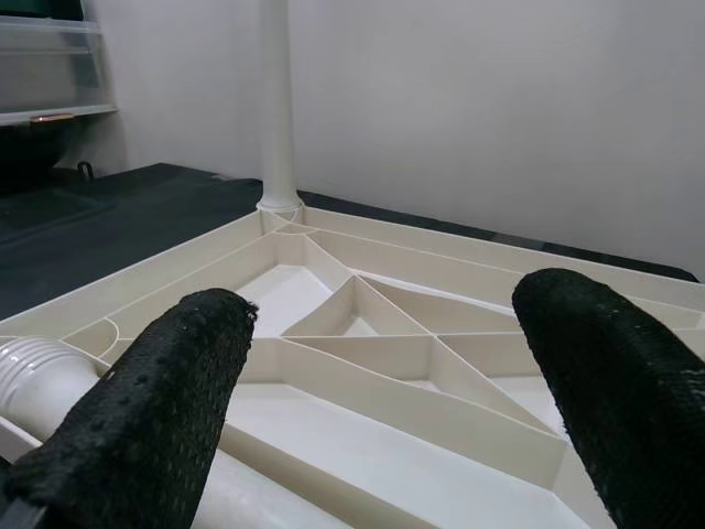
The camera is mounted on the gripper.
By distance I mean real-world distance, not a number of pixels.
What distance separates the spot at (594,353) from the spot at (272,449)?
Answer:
Close to 6.5 in.
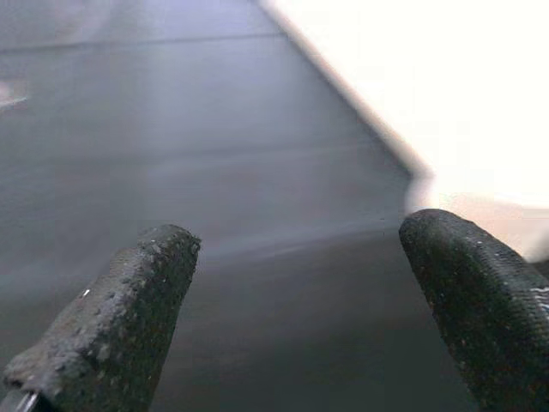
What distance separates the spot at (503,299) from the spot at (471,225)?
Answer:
Close to 0.9 in.
